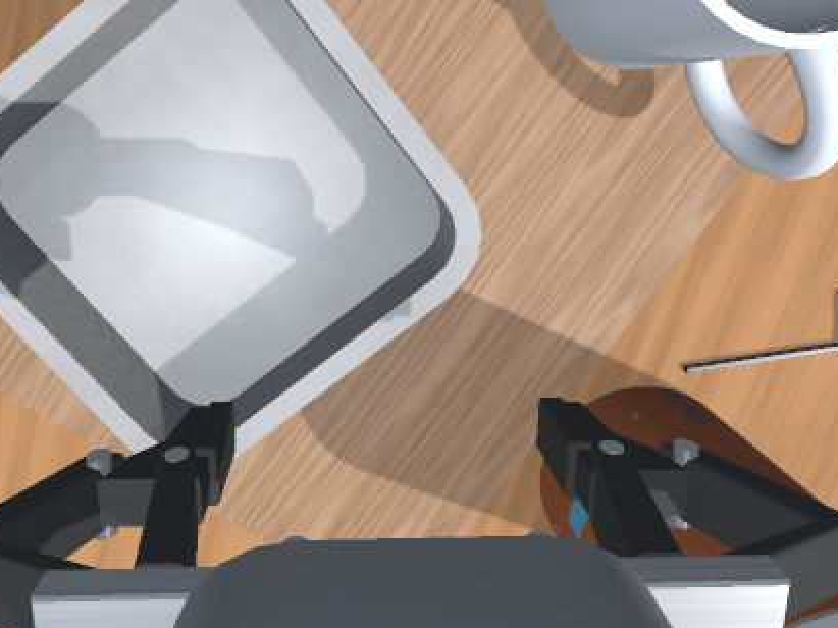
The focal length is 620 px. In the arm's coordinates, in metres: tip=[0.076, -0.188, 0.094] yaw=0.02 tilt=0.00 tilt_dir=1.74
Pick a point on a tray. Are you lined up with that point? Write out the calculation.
Tray: at (198, 192)
Where the gripper would land: (372, 317)
Offset right in the picture ≈ -0.059 m
Offset up in the picture ≈ 0.045 m
Picture right, in the arm's axes = (cos(yaw), sin(yaw)) = (cos(0.02), sin(0.02)) = (1.000, 0.020)
Picture up, in the arm's axes = (-sin(yaw), cos(yaw)) = (-0.020, 1.000)
Move = offset right × picture right + offset up × picture up = -0.059 × (1.000, 0.020) + 0.045 × (-0.020, 1.000) = (-0.060, 0.044) m
Goal = tip + move = (0.076, -0.188) + (-0.060, 0.044) = (0.016, -0.144) m
Distance to move = √((-0.060)² + 0.044²) = 0.074 m
Lined up (within 0.02 m)? 0.074 ≥ 0.02, so no
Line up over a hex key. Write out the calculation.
Hex key: at (790, 351)
Where the gripper would land: (372, 317)
Offset right in the picture ≈ 0.154 m
Offset up in the picture ≈ -0.014 m
Picture right, in the arm's axes = (cos(yaw), sin(yaw)) = (cos(0.02), sin(0.02)) = (1.000, 0.020)
Picture up, in the arm's axes = (-sin(yaw), cos(yaw)) = (-0.020, 1.000)
Move = offset right × picture right + offset up × picture up = 0.154 × (1.000, 0.020) + (-0.014) × (-0.020, 1.000) = (0.154, -0.011) m
Goal = tip + move = (0.076, -0.188) + (0.154, -0.011) = (0.230, -0.199) m
Distance to move = √(0.154² + (-0.011)²) = 0.154 m
Already lined up (within 0.02 m)? 0.154 ≥ 0.02, so no
